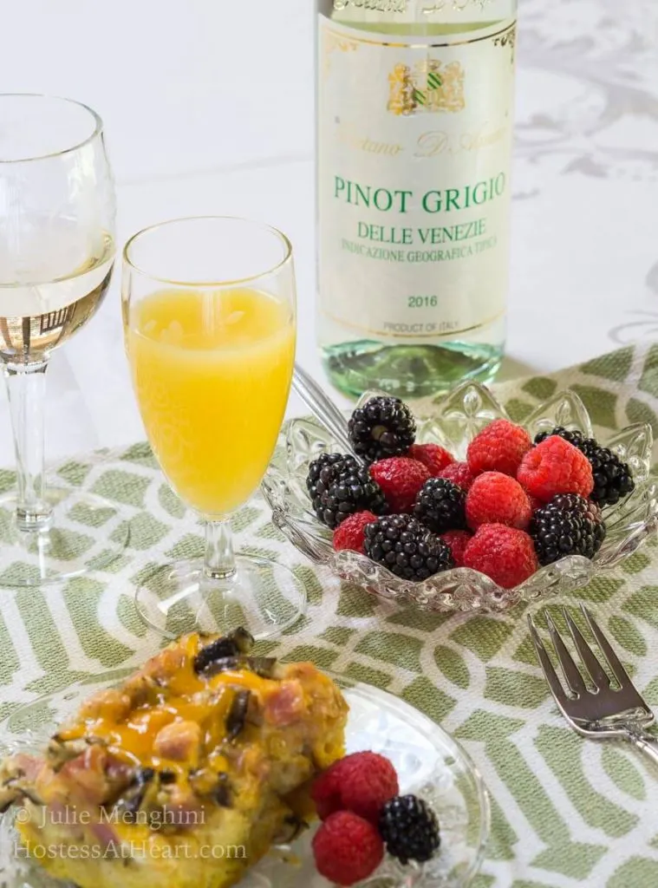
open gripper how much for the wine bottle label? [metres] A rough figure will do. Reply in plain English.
The wine bottle label: about 0.08 meters.

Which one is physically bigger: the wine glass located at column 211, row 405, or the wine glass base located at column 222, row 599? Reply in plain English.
bigger is the wine glass

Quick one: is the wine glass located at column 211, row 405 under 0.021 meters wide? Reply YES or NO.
NO

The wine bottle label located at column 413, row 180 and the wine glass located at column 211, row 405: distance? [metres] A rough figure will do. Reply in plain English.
Somewhere around 0.17 meters.

